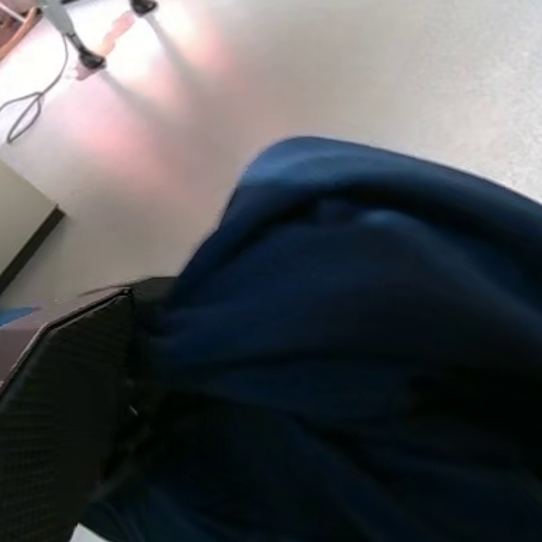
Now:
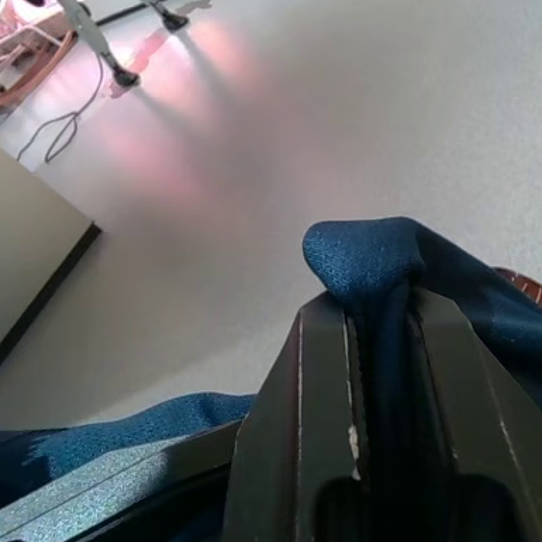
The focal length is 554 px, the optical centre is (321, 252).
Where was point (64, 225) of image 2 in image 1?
[26, 208]
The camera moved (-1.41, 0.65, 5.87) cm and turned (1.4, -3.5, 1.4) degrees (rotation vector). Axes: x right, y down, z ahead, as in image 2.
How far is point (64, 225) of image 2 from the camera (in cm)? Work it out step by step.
Same point in image 1: (26, 208)
Lens distortion: small
Without the rotation = (26, 208) rotated by (-1.4, 3.5, -1.4) degrees = (68, 229)
Shift in x = 68 - 64 = 4 px, too small to triangulate
Depth by eye ≈ 142.8 cm
